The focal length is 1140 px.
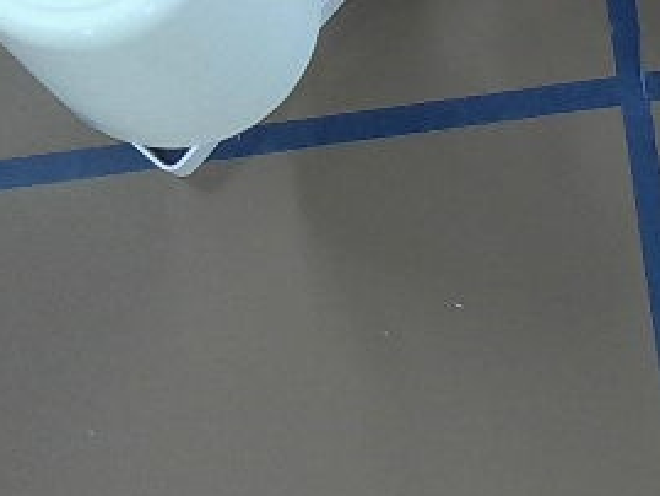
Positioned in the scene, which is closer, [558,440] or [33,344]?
[558,440]

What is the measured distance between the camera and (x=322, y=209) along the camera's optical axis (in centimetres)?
38.5

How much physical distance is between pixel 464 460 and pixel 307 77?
13.8 centimetres

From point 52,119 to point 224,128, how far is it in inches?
4.88

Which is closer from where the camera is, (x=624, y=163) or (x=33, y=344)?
(x=624, y=163)

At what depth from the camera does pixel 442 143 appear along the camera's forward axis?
0.380 metres

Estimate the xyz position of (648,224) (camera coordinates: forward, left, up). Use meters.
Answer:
(0.368, -0.105, 0.008)

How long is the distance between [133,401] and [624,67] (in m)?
0.197

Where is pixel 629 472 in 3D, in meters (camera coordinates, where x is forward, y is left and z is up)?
(0.363, -0.098, -0.074)

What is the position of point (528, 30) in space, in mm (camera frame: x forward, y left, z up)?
(378, -66, 73)

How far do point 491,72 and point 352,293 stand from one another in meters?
0.087

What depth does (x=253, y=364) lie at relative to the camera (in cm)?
38.4

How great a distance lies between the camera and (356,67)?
0.386m

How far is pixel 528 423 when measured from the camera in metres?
0.369

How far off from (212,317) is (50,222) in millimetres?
63

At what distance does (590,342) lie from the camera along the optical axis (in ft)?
1.208

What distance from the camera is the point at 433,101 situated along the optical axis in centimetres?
38.2

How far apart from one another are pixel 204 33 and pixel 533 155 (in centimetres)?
15.9

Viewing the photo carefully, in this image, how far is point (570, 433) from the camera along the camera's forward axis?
0.367 metres

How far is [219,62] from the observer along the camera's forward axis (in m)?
0.263
